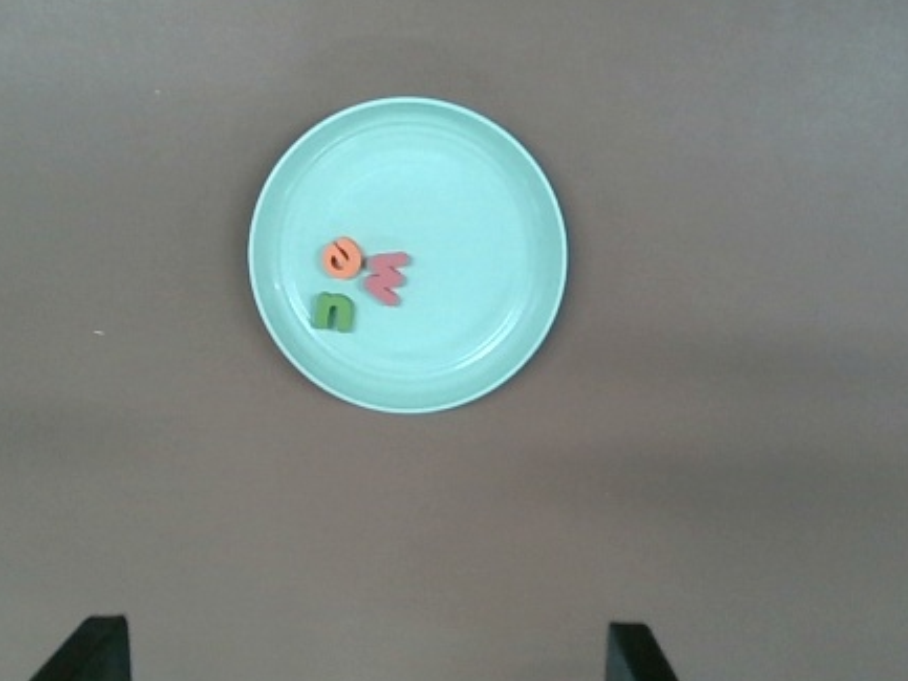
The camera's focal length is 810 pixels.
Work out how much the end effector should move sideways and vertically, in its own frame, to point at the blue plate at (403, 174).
left 0.1in and up 4.9in
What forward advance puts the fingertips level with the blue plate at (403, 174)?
14.4in
